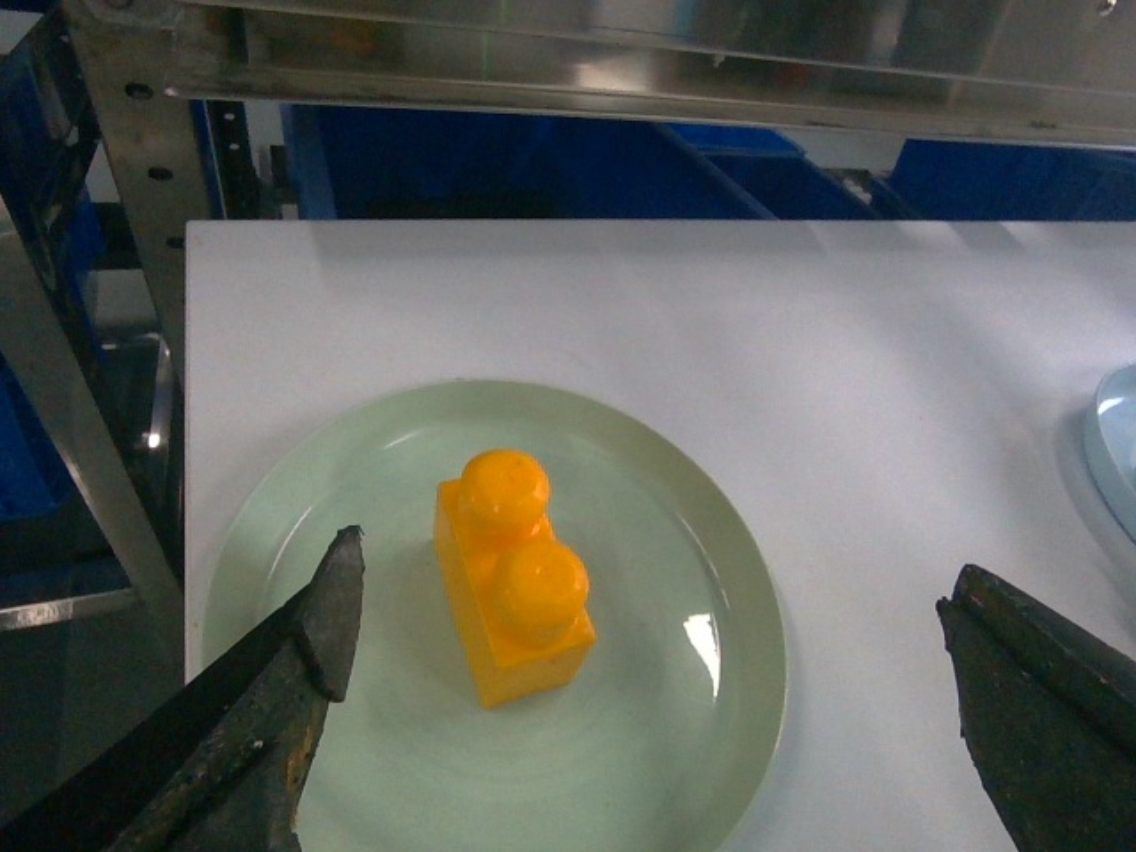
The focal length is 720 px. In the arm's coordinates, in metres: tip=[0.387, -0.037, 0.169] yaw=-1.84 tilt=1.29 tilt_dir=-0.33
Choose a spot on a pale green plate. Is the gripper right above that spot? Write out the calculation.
Pale green plate: at (645, 755)
Going straight down, the gripper lands at: (526, 850)
Gap right in the picture ≈ 0.037 m
Gap up in the picture ≈ 0.028 m
Picture right, in the arm's axes = (cos(yaw), sin(yaw)) = (cos(-1.84), sin(-1.84)) = (-0.266, -0.964)
Picture up, in the arm's axes = (-sin(yaw), cos(yaw)) = (0.964, -0.266)
Move = gap right × picture right + gap up × picture up = 0.037 × (-0.266, -0.964) + 0.028 × (0.964, -0.266) = (0.017, -0.043) m
New position = tip + move = (0.387, -0.037) + (0.017, -0.043) = (0.404, -0.080) m
Length of the move = √(0.017² + (-0.043)²) = 0.046 m
Lined up (within 0.02 m)? 0.046 ≥ 0.02, so no
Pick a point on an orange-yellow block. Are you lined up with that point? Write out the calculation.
Orange-yellow block: at (515, 581)
Going straight down, the gripper lands at: (526, 850)
Gap right in the picture ≈ -0.012 m
Gap up in the picture ≈ 0.050 m
Picture right, in the arm's axes = (cos(yaw), sin(yaw)) = (cos(-1.84), sin(-1.84)) = (-0.266, -0.964)
Picture up, in the arm's axes = (-sin(yaw), cos(yaw)) = (0.964, -0.266)
Move = gap right × picture right + gap up × picture up = -0.012 × (-0.266, -0.964) + 0.050 × (0.964, -0.266) = (0.051, -0.002) m
New position = tip + move = (0.387, -0.037) + (0.051, -0.002) = (0.438, -0.039) m
Length of the move = √(0.051² + (-0.002)²) = 0.051 m
Lined up (within 0.02 m)? 0.051 ≥ 0.02, so no
